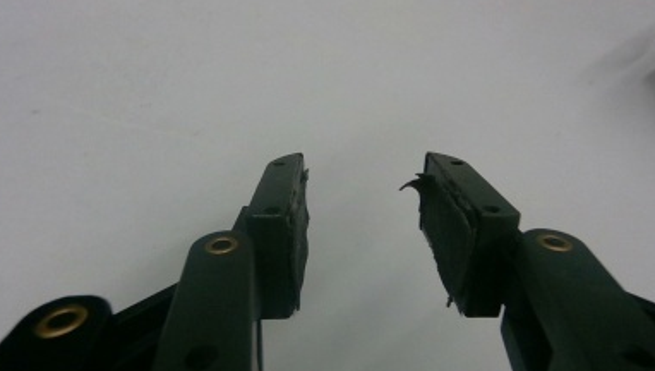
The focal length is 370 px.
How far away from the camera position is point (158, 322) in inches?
2.71

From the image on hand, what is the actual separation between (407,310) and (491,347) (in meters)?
0.04

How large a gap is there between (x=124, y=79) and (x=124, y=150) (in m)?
0.05

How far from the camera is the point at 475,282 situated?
77 millimetres

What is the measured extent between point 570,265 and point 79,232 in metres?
0.18

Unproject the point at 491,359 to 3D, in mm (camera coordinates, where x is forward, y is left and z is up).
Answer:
(148, -67, -71)

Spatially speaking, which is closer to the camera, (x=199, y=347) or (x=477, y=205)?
(x=199, y=347)

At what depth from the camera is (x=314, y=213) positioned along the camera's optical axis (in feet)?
0.57

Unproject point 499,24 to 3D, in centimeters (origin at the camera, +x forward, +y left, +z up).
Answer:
(25.7, -12.1, 11.2)

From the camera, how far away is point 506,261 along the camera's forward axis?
2.96 inches

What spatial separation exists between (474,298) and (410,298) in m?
0.08

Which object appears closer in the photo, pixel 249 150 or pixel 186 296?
pixel 186 296

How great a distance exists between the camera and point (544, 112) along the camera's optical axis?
220 millimetres

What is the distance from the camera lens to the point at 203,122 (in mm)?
193

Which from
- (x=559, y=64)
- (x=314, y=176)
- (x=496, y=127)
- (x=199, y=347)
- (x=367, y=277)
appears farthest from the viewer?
(x=559, y=64)

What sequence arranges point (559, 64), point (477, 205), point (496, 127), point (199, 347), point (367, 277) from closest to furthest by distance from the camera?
point (199, 347), point (477, 205), point (367, 277), point (496, 127), point (559, 64)

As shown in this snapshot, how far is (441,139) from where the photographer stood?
202 mm

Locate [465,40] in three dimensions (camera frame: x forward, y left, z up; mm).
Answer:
(245, -92, 96)

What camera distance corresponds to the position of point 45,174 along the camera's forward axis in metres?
0.17

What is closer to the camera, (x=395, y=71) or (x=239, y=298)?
(x=239, y=298)

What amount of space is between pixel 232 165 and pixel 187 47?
8.7 centimetres

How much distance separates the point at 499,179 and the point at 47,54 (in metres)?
0.25

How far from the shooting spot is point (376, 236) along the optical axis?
0.560 feet
